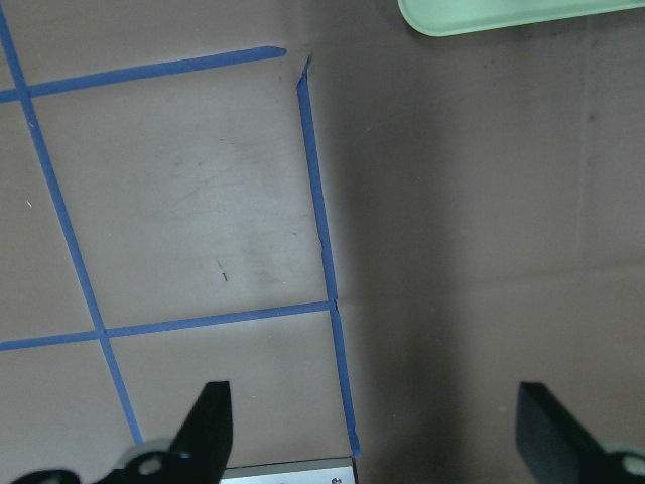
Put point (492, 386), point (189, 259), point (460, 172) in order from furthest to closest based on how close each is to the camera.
point (492, 386), point (189, 259), point (460, 172)

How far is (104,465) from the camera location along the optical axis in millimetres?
535

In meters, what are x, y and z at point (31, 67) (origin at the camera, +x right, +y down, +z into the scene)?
(-0.251, -0.152, 0.399)

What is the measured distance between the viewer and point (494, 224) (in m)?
0.439

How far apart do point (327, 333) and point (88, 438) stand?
11.80 inches

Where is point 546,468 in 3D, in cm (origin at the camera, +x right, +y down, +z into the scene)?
(5.9, 6.0, 12.5)

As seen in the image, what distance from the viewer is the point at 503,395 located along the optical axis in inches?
19.66

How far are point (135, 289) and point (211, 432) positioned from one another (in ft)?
1.225

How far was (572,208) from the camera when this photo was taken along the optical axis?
43.2 centimetres

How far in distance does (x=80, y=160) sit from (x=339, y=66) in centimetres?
24.7

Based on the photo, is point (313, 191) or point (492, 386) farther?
point (492, 386)

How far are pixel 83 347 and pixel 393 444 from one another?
35.0cm

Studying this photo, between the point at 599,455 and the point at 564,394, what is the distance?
0.447 m

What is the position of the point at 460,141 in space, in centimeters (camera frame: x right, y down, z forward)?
(12.0, -9.1, 41.5)

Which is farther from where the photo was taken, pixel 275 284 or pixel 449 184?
pixel 275 284

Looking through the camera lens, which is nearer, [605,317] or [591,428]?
[605,317]

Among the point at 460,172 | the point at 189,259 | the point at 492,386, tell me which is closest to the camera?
the point at 460,172

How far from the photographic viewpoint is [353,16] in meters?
0.384

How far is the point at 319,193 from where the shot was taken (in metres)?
0.431

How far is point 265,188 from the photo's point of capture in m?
0.430

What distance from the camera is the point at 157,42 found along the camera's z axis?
392mm

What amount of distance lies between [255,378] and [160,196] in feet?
0.696

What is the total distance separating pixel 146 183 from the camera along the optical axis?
0.430 metres
